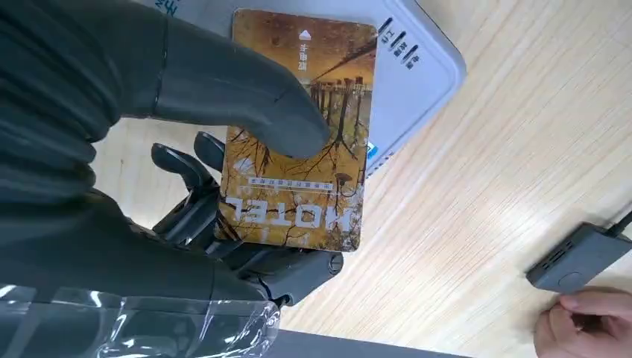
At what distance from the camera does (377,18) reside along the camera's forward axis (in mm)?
126

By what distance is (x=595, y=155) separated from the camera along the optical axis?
20.9 centimetres

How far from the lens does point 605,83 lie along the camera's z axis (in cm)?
17.9

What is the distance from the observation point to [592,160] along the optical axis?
211mm

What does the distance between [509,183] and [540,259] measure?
0.339 ft

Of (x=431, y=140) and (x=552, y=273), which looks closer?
(x=431, y=140)

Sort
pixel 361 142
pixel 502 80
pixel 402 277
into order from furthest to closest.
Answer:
pixel 402 277 → pixel 502 80 → pixel 361 142

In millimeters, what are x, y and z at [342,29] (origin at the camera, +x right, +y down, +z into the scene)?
(10, -58, 123)

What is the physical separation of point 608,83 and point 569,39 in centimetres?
4.4

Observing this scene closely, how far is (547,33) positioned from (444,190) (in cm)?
9.9

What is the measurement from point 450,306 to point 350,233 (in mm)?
224

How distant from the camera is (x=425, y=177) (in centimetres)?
19.9

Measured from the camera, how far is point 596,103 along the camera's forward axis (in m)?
0.19

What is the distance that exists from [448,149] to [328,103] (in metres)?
0.10

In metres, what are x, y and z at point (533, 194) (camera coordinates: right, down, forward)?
(0.150, 0.009, 0.222)

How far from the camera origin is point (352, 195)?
0.12 meters

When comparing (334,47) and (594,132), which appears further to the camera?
(594,132)

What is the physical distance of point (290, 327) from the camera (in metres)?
0.28

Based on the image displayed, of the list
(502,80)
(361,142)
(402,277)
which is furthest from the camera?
(402,277)

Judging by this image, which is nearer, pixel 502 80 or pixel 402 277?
pixel 502 80

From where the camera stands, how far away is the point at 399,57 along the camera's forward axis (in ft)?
0.45

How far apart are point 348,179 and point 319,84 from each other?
0.04m

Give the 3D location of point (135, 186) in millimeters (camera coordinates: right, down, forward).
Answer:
(-105, 3, 185)
